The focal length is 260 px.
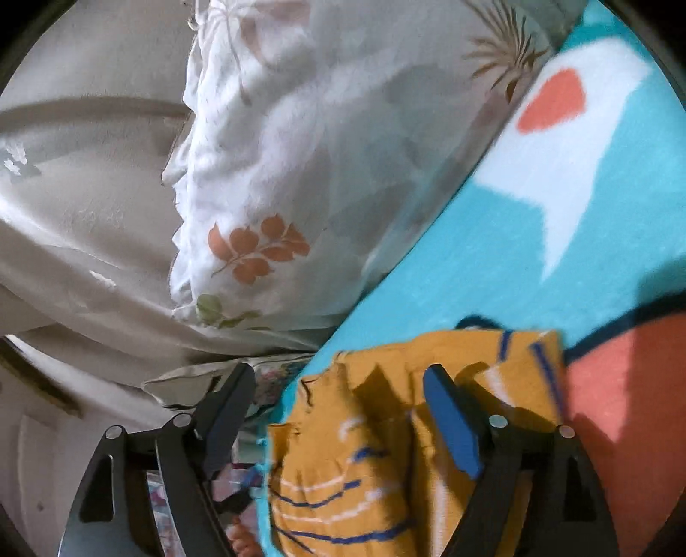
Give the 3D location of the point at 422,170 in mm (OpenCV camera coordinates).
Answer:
(53, -80, 151)

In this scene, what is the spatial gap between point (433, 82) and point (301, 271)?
0.17 meters

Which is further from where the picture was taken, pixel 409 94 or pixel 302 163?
pixel 302 163

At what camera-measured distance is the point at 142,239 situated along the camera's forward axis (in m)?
0.24

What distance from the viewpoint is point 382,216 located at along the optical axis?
0.591 ft

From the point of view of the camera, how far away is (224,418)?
7.6cm

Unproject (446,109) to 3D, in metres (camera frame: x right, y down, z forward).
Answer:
(0.063, -0.108, 0.117)

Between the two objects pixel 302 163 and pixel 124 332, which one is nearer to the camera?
pixel 302 163

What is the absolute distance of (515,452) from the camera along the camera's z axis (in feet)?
0.18

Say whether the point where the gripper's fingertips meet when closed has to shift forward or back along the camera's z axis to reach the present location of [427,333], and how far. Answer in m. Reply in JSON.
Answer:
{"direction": "forward", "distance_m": 0.029}

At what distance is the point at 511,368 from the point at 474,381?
0.02m

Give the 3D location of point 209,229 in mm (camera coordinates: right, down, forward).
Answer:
(-100, -49, 180)

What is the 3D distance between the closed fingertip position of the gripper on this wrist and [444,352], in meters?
0.06

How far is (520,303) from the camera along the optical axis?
0.11 metres

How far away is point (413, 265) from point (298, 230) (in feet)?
0.30

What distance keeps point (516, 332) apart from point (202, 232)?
0.716 feet

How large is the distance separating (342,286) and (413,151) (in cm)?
14.0

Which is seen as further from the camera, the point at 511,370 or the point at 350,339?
the point at 350,339

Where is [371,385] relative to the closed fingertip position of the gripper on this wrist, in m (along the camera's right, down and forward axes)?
(0.023, 0.034, 0.063)

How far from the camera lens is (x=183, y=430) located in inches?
2.49

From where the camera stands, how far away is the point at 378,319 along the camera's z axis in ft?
0.76

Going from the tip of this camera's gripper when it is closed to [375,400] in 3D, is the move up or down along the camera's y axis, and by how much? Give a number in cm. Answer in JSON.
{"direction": "down", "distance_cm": 4.1}

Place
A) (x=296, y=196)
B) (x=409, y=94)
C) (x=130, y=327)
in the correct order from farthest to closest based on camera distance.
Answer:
(x=130, y=327)
(x=296, y=196)
(x=409, y=94)

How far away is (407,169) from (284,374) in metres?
0.42

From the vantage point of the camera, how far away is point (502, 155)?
12.3 centimetres

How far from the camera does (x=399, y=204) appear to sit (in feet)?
0.57

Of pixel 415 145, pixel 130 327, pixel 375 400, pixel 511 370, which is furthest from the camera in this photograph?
pixel 130 327
